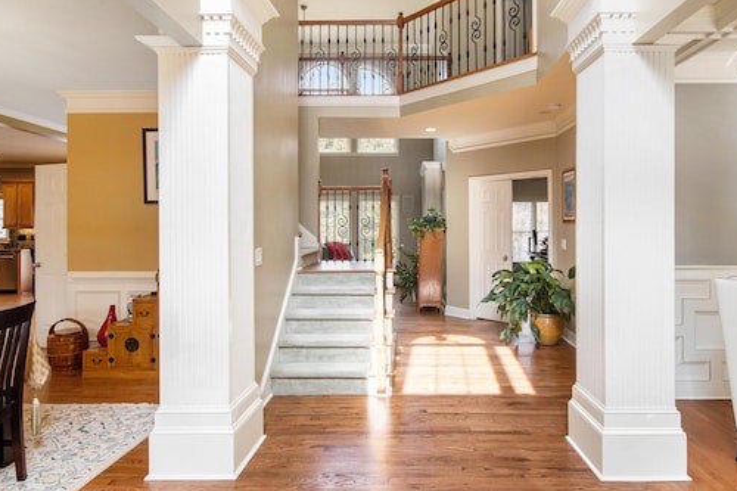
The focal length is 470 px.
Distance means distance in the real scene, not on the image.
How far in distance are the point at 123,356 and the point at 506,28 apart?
5665 millimetres

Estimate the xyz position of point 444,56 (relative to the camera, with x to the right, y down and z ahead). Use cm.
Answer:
(102, -250, 616)

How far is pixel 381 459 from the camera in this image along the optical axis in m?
2.68

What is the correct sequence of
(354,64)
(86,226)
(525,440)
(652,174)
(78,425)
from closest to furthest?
(652,174) < (525,440) < (78,425) < (86,226) < (354,64)

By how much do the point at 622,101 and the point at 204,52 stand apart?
2.17 meters

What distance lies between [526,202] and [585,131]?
277 inches

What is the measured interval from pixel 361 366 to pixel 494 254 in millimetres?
3503

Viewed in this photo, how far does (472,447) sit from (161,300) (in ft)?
6.37

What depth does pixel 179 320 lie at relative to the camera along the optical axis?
8.38 feet

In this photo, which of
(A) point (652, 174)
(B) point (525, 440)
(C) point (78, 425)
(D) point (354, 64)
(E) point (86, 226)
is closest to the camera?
(A) point (652, 174)

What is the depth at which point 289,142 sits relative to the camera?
3972 mm

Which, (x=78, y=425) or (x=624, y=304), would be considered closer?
(x=624, y=304)

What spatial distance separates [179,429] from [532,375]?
2.97 meters

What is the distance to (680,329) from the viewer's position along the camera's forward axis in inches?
134

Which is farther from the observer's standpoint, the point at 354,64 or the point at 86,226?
the point at 354,64

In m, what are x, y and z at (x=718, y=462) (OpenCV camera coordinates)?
(1.95, 1.20, 2.49)

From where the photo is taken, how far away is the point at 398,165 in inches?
406

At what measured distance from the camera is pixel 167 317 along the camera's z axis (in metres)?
2.57

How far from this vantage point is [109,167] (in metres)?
5.13

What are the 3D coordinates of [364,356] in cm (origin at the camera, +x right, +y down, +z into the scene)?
(-2, 92, 395)

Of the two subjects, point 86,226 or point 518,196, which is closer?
point 86,226

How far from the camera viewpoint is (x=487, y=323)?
6.51 m

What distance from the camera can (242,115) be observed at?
2732 millimetres
